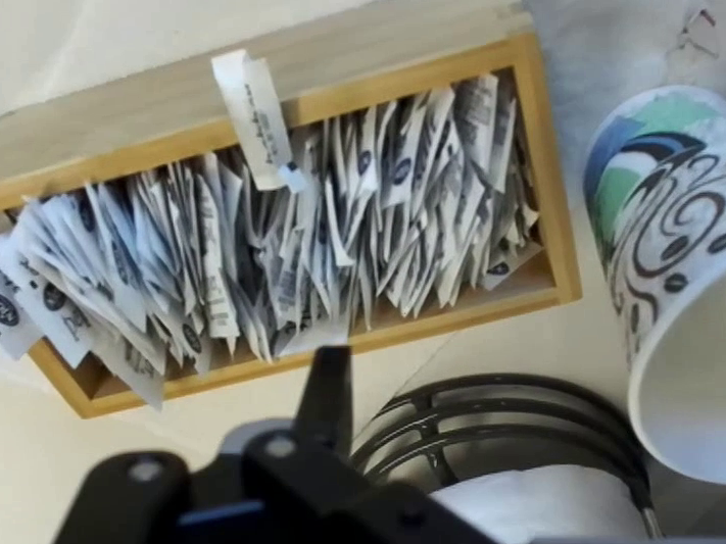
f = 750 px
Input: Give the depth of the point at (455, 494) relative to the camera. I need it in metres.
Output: ~0.310 m.
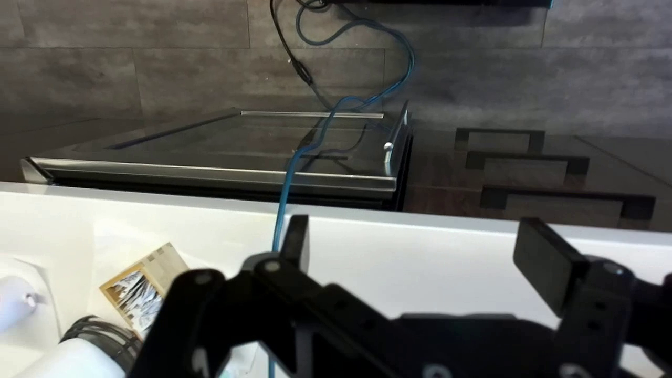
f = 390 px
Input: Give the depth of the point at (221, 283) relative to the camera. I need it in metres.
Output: ~0.107 m.
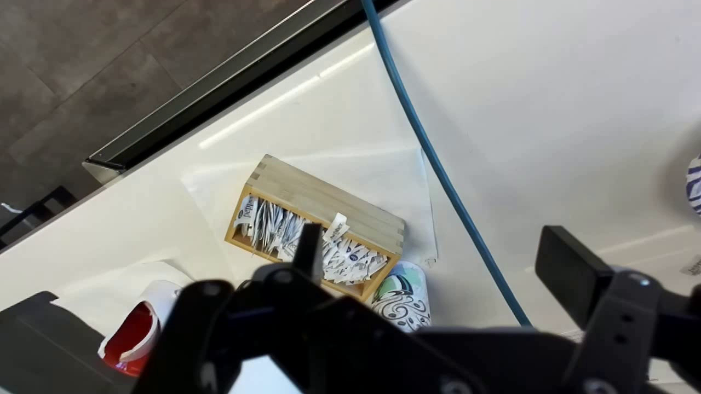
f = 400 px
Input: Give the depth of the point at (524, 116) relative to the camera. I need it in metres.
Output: ~0.374 m.
